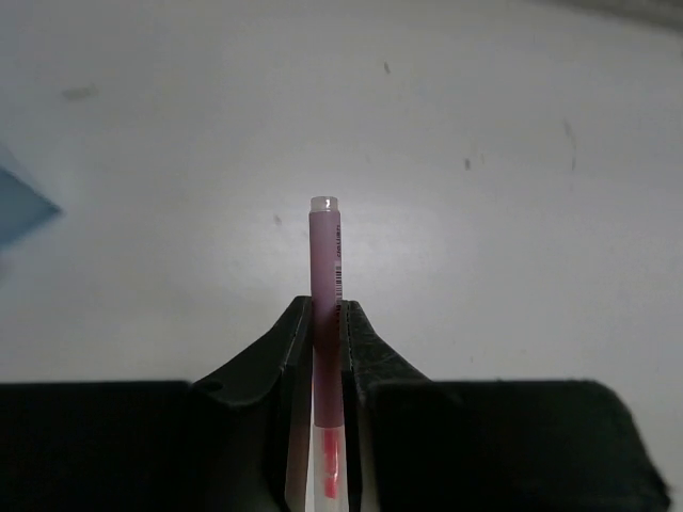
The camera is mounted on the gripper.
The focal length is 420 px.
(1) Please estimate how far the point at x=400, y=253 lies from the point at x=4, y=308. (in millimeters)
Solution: 239mm
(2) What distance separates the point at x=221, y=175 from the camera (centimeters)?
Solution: 27.2cm
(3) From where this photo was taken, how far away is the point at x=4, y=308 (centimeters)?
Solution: 22.7cm
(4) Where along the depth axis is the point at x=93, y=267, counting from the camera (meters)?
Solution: 0.243m
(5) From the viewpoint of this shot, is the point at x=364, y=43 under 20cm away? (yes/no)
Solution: no
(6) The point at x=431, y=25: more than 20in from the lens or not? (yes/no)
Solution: no
